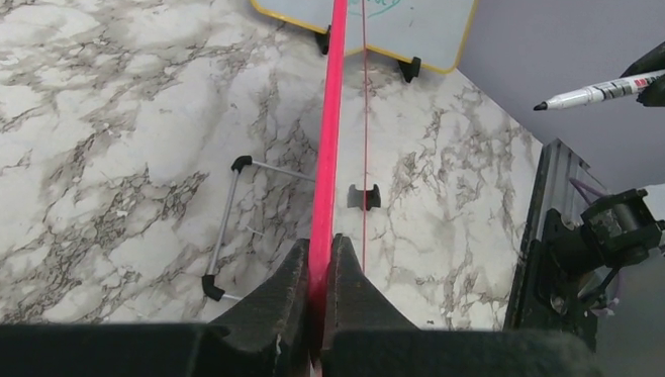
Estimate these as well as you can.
Input: Which sits in front relative to the camera, the spot at pixel (575, 56) or the spot at pixel (110, 128)?
Output: Of the spot at pixel (575, 56) and the spot at pixel (110, 128), the camera is closer to the spot at pixel (110, 128).
Input: How far from the camera would you say the spot at pixel (263, 81) is?
Output: The depth of the spot at pixel (263, 81) is 54.7 centimeters.
Input: Does the spot at pixel (487, 319) fall at a range of less than 70 centimeters from the camera? True or false?
Output: True
Input: depth check: the spot at pixel (480, 19) vs the spot at pixel (209, 143), which is farther
Output: Between the spot at pixel (480, 19) and the spot at pixel (209, 143), the object deeper in the scene is the spot at pixel (480, 19).
Input: What distance separates the spot at pixel (328, 129) from the camera?
Output: The camera's distance to the spot at pixel (328, 129) comes out to 14.7 centimeters.
